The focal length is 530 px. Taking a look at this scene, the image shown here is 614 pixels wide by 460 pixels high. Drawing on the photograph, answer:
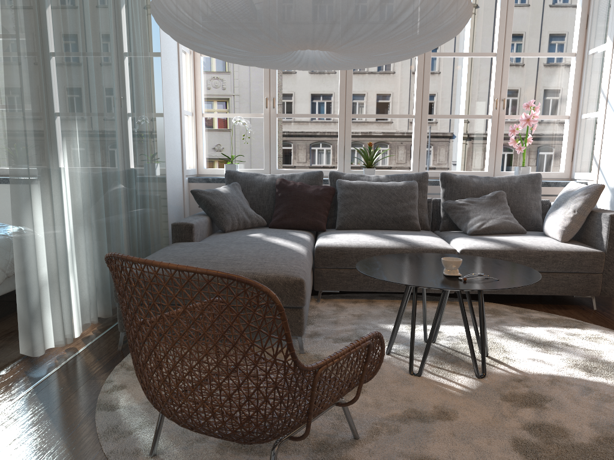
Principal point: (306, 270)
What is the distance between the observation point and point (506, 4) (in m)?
4.58

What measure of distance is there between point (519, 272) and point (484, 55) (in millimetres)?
2996

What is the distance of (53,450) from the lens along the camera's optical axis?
179 cm

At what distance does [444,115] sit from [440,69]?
54.1 metres

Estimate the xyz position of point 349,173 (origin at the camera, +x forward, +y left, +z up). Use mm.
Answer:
(4406, -356, 797)

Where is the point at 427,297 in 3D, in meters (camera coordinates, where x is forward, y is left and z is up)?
(3.82, -0.87, -0.20)

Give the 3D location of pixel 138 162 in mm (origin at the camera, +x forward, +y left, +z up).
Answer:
(3489, 1107, 710)

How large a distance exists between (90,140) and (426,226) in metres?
2.59

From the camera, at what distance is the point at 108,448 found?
5.88 ft

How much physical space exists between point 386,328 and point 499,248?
3.42 ft

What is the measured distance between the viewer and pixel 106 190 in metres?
2.99

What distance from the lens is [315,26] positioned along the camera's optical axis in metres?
2.04

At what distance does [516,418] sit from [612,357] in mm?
986

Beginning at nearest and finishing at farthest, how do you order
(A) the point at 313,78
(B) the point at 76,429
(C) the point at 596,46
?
(B) the point at 76,429
(C) the point at 596,46
(A) the point at 313,78

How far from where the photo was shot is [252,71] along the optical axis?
5899 cm

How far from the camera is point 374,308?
11.5 ft

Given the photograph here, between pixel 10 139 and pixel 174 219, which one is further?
pixel 174 219

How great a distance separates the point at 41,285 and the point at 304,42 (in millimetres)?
1547

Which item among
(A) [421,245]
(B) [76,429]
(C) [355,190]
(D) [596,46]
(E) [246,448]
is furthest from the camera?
(D) [596,46]

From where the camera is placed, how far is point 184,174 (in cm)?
455

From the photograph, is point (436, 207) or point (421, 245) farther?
point (436, 207)

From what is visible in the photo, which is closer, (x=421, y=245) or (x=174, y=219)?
(x=421, y=245)

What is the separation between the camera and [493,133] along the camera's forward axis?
4.80 m
